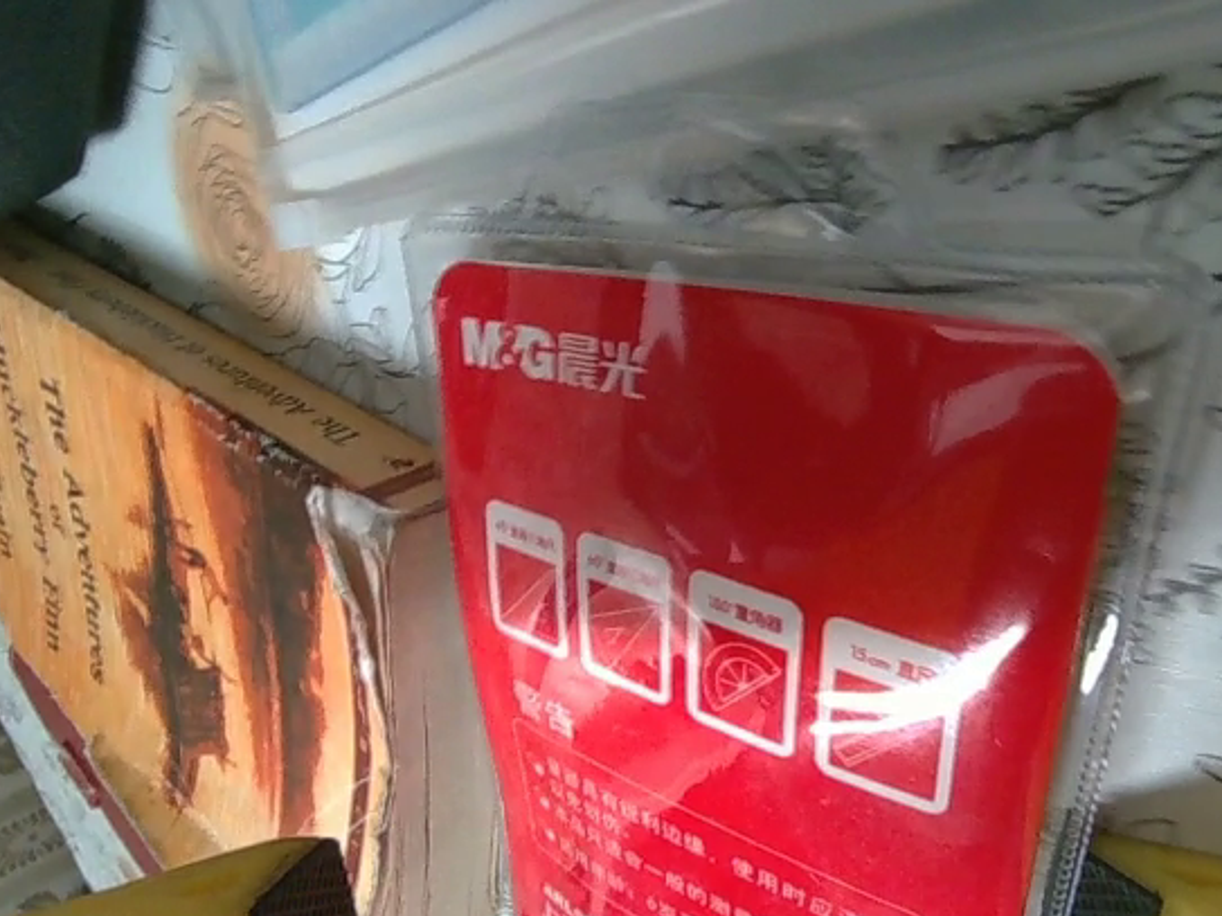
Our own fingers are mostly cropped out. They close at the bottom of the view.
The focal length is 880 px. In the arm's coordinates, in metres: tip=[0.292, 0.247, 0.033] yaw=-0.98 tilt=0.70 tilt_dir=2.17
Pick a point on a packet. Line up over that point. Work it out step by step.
Packet: at (775, 676)
Spot straight below the gripper: (742, 835)
Error right in the picture ≈ 0.004 m
Error up in the picture ≈ 0.022 m
Picture right, in the arm's axes = (cos(yaw), sin(yaw)) = (cos(-0.98), sin(-0.98)) = (0.557, -0.830)
Picture up, in the arm's axes = (-sin(yaw), cos(yaw)) = (0.830, 0.557)
Move = error right * picture right + error up * picture up = 0.004 * (0.557, -0.830) + 0.022 * (0.830, 0.557) = (0.020, 0.009) m
Goal = tip + move = (0.292, 0.247) + (0.020, 0.009) = (0.312, 0.256) m
Length of the move = sqrt(0.020^2 + 0.009^2) = 0.022 m
Lined up before moving (within 0.02 m)? 0.022 >= 0.02, so no
